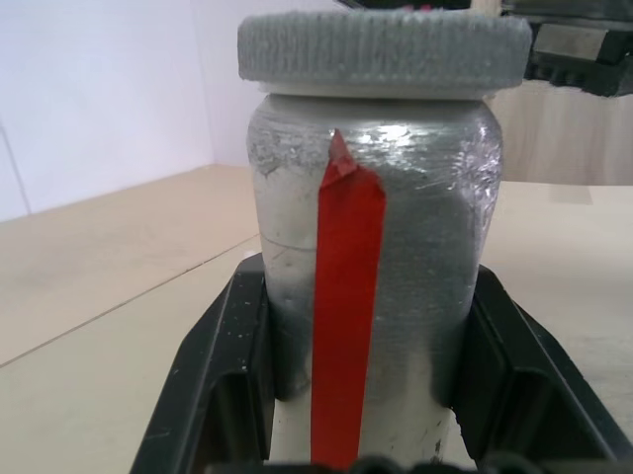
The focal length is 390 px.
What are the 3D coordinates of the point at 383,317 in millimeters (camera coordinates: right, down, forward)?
(11, 13, 62)

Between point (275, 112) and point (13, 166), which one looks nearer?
point (275, 112)

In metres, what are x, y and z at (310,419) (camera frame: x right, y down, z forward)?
(-0.001, 0.035, 0.074)

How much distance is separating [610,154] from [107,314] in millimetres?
928

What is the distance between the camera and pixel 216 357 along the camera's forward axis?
0.194 ft

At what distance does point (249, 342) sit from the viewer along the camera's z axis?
0.061 m

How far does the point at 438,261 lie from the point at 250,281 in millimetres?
34

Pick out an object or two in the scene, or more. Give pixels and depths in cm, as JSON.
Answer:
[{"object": "jar", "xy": [415, 257], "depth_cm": 5.9}]

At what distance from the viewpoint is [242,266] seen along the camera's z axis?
0.258 feet

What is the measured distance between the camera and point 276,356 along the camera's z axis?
74 millimetres

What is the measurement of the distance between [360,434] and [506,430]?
25 mm

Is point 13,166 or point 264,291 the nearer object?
point 264,291

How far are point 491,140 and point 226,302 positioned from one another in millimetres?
52

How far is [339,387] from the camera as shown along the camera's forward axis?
6.7 centimetres

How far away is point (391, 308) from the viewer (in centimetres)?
6.2

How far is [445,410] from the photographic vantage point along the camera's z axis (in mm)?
77

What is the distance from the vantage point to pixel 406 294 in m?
0.061
